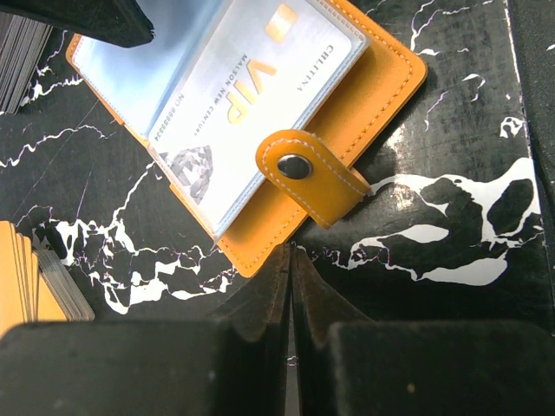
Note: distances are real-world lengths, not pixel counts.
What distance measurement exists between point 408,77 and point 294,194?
0.178 feet

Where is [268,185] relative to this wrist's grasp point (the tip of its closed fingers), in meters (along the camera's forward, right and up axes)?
(0.001, -0.009, 0.028)

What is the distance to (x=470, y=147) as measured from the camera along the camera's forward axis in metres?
0.12

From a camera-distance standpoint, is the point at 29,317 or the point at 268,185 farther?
the point at 29,317

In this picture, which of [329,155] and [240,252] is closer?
[329,155]

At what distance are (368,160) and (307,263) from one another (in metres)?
0.04

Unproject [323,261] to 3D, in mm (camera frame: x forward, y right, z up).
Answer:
(147, 18, -21)

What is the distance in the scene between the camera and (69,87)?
217 mm

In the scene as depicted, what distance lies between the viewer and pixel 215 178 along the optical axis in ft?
0.50

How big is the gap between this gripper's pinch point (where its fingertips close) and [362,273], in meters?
0.03

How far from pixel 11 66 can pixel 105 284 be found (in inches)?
5.45

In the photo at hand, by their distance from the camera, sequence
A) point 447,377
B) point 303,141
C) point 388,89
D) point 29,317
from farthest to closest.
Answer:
point 29,317 > point 388,89 > point 303,141 > point 447,377

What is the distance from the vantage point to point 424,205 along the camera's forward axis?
0.413 ft

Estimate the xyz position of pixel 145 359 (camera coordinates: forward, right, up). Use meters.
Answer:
(0.032, -0.011, -0.013)

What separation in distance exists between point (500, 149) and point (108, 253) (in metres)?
0.20

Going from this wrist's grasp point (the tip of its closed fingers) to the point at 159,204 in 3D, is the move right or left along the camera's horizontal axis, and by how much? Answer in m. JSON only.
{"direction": "left", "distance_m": 0.063}

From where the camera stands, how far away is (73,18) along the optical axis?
0.448 ft

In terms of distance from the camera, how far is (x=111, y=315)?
218 mm

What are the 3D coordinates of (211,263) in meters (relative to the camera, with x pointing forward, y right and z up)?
(0.177, -0.031, -0.026)

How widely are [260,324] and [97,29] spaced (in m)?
0.13

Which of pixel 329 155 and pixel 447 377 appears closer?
pixel 447 377

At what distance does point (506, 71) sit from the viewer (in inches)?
4.33

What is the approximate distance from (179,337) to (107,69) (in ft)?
0.60

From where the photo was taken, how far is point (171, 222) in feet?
0.61

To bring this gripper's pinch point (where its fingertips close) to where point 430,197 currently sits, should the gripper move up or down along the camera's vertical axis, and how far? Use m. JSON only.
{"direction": "up", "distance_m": 0.023}

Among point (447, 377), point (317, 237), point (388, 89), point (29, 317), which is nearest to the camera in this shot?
point (447, 377)

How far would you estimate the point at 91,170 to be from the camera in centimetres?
21.5
